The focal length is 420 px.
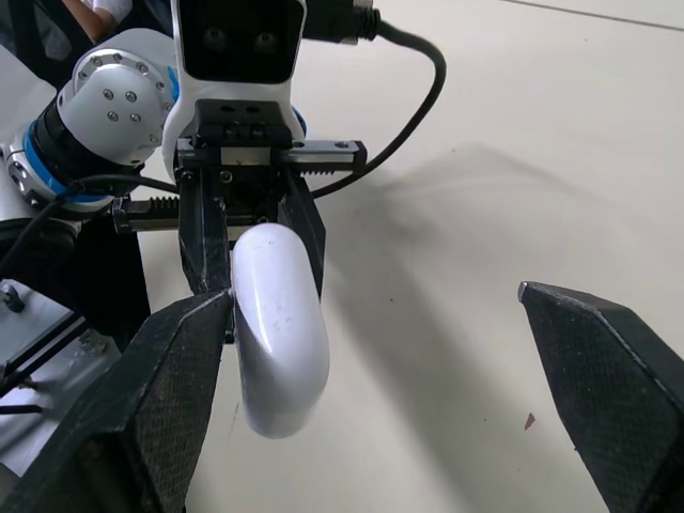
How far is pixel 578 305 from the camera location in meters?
0.08

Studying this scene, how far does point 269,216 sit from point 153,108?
11.3cm

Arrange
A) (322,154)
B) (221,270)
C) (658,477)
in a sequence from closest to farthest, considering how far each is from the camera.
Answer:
(658,477) → (221,270) → (322,154)

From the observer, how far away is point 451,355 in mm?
200

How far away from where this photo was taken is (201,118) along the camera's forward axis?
160 millimetres

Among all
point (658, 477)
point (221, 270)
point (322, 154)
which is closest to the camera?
point (658, 477)

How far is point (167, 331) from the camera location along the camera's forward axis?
0.07 m

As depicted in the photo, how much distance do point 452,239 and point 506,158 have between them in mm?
64

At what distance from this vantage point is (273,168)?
0.567ft

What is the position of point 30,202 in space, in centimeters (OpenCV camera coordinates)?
(-20.7, -3.8, 27.1)

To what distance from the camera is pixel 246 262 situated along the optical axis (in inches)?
3.86

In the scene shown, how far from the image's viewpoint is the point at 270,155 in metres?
0.17

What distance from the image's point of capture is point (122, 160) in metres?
0.26

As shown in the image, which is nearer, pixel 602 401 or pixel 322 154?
pixel 602 401

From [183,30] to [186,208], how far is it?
6.0 centimetres

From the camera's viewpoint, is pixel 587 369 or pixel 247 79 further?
pixel 247 79

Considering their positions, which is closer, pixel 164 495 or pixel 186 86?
pixel 164 495

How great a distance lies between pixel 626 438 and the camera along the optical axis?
6.5cm

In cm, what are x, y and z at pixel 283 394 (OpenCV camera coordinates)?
(-1.2, 2.8, 8.5)

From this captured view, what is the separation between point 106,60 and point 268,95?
11.9cm

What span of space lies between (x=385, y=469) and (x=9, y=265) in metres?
0.26

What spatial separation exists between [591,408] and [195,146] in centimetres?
15.0

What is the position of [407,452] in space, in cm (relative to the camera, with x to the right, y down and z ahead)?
(2.8, 8.5, 18.3)
